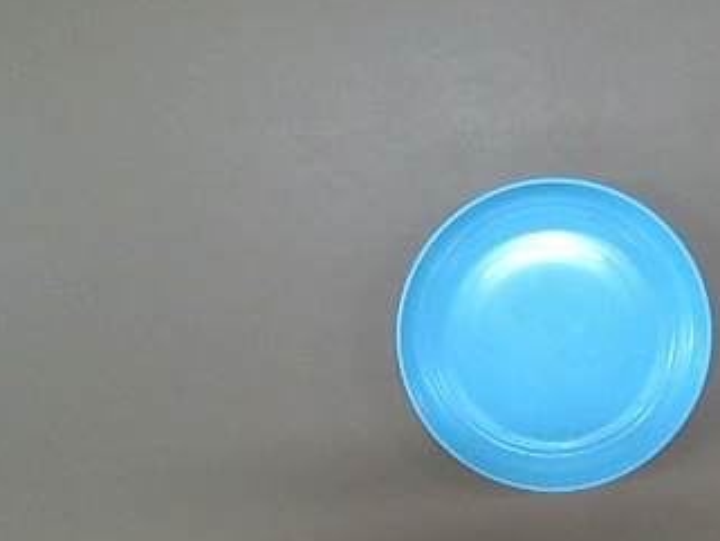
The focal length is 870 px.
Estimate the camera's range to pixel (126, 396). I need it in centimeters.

That's 60.4 centimeters.

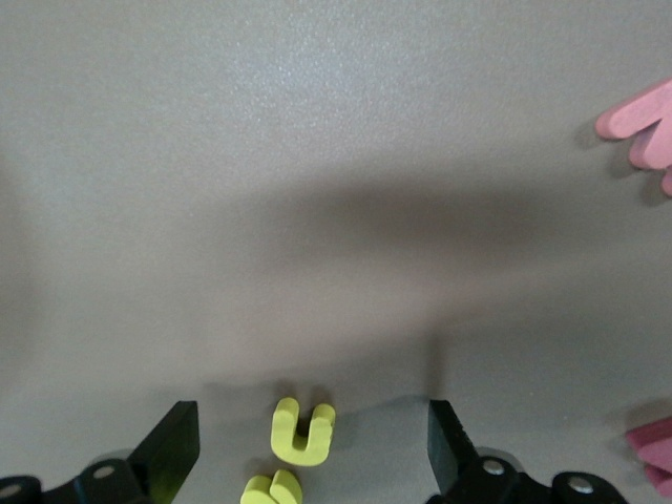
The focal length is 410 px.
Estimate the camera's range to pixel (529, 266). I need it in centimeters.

That's 13.5 centimeters.

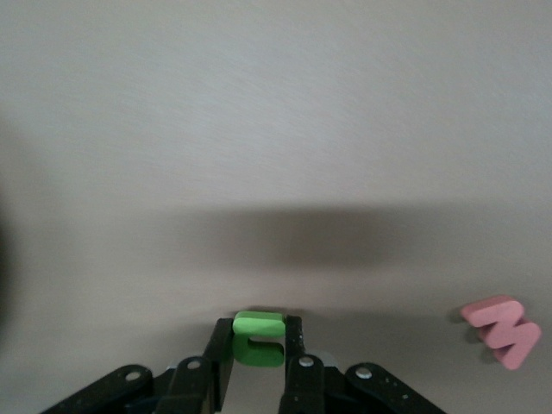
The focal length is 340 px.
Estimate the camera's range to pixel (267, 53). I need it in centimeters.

That's 15.6 centimeters.

